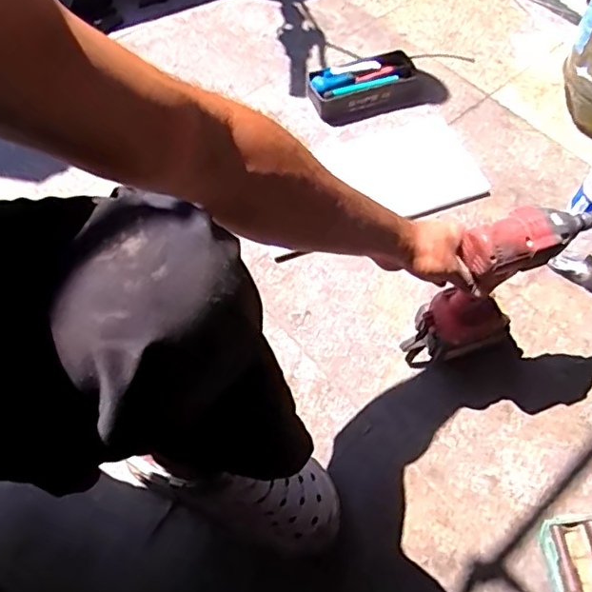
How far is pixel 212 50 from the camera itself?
113.9cm

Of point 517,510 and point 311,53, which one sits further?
point 311,53

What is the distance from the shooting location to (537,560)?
0.687 meters

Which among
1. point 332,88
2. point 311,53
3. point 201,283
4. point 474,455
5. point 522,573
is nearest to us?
point 201,283

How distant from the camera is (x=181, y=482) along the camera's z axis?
653 mm

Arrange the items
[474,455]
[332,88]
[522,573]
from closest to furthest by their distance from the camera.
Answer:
[522,573], [474,455], [332,88]

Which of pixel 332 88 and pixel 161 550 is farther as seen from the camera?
pixel 332 88

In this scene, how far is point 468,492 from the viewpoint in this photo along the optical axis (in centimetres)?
72.7

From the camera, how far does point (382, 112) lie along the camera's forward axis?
1.037 metres

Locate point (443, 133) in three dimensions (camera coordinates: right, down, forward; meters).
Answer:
(0.262, -0.289, 1.007)

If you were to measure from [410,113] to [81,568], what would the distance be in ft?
2.795

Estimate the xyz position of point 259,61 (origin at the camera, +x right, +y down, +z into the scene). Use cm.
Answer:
(-7.2, -45.9, 110.6)

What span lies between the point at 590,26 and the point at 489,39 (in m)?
0.263

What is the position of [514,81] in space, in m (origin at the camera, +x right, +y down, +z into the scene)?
(0.418, -0.411, 1.077)

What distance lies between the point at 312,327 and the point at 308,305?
0.115 feet

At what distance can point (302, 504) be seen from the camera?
66.6 cm

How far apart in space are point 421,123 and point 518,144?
0.174 meters

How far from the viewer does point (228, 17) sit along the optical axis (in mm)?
1140

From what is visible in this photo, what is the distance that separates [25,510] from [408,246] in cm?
53.3

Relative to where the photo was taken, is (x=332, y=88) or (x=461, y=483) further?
(x=332, y=88)

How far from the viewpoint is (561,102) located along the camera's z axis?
105.6 centimetres

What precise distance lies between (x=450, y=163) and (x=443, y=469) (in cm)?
51.6

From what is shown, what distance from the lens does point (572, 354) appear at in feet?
2.692
